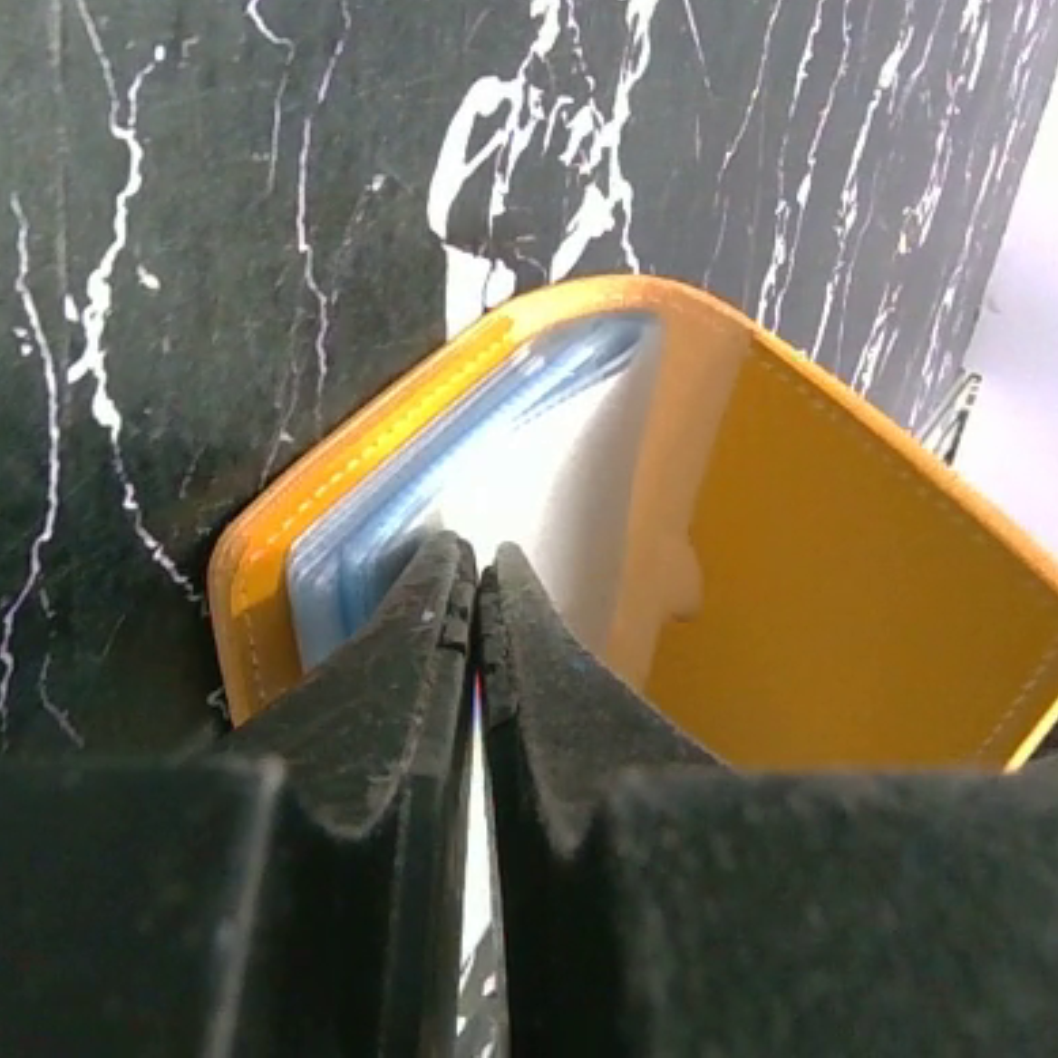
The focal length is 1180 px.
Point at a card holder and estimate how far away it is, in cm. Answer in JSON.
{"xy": [792, 580], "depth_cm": 16.0}
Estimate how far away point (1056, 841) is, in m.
0.032
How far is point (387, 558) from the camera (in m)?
0.143
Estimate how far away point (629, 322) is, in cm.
17.0
